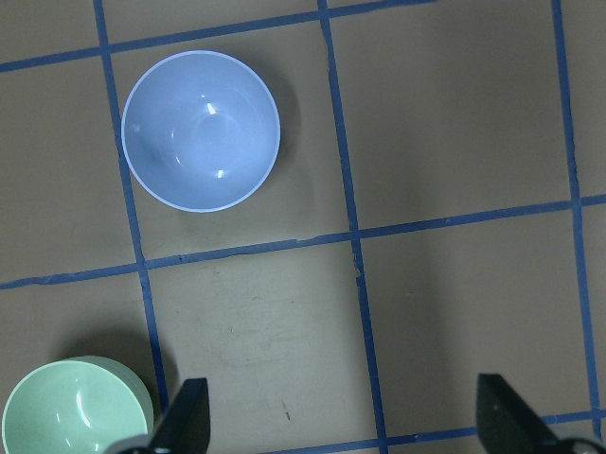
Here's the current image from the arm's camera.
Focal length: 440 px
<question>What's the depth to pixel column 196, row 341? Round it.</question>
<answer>Pixel column 196, row 341 sits about 0.50 metres away.</answer>
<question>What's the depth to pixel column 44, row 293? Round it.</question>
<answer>Pixel column 44, row 293 sits about 0.50 metres away.</answer>
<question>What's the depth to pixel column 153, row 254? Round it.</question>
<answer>Pixel column 153, row 254 sits about 0.49 metres away.</answer>
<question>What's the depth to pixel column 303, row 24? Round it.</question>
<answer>Pixel column 303, row 24 sits about 0.47 metres away.</answer>
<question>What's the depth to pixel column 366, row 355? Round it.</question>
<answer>Pixel column 366, row 355 sits about 0.49 metres away.</answer>
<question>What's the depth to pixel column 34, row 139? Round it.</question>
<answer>Pixel column 34, row 139 sits about 0.49 metres away.</answer>
